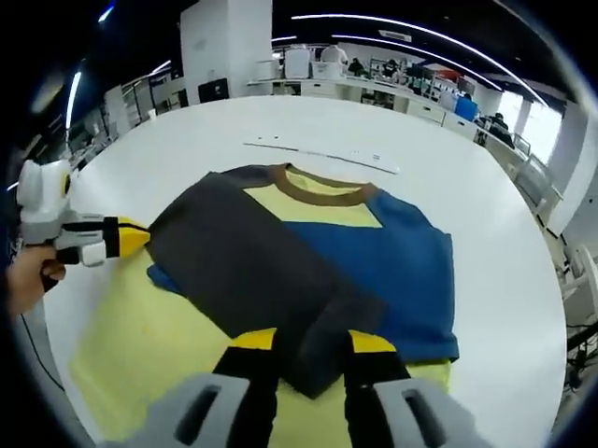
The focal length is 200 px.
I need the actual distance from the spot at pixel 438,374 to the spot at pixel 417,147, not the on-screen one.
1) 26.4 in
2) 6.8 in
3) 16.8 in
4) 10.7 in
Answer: 3
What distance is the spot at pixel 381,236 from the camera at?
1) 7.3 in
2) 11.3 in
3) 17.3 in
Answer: 1
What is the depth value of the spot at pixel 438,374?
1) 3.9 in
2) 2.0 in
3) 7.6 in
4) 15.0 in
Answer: 1
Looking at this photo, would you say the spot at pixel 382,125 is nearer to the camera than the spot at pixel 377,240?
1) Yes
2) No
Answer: 2
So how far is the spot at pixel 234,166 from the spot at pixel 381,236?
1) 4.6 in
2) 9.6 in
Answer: 2
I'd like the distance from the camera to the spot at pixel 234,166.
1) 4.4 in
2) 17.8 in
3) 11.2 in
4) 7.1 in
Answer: 3
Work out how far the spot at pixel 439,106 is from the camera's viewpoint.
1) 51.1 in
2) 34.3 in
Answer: 1
